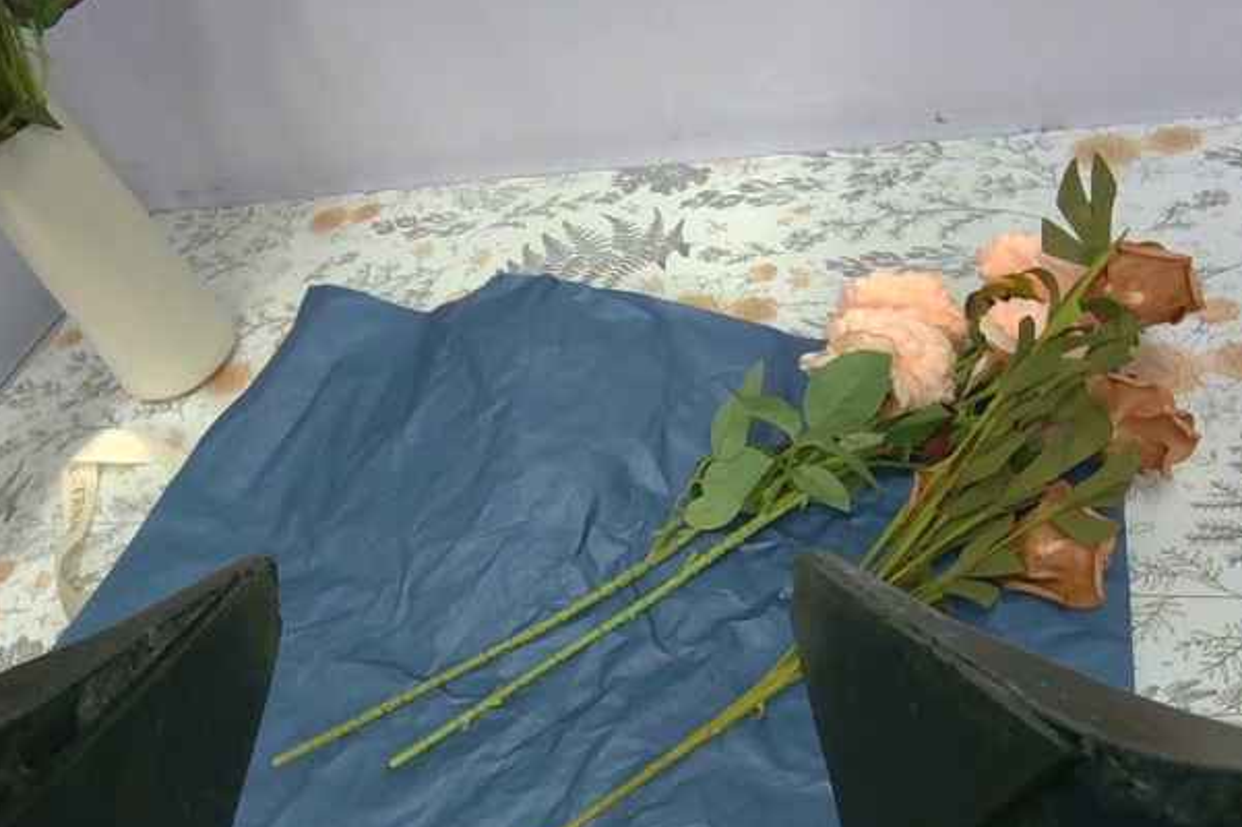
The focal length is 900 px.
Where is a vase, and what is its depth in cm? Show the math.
Position in the image: (131, 294)
Endpoints: (9, 139), (200, 383)
Size in pixels = sqrt((200 - 9)^2 + (383 - 139)^2) = 310 px
Real size ≈ 20.6 cm
Distance from the camera = focal length * real size / size in pixels = 900 * 20.6 / 310 = 59.8 cm
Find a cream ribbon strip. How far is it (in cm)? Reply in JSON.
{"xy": [118, 445], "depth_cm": 65.5}
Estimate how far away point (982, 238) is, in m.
0.56
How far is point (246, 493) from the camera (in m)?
0.58
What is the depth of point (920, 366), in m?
0.43
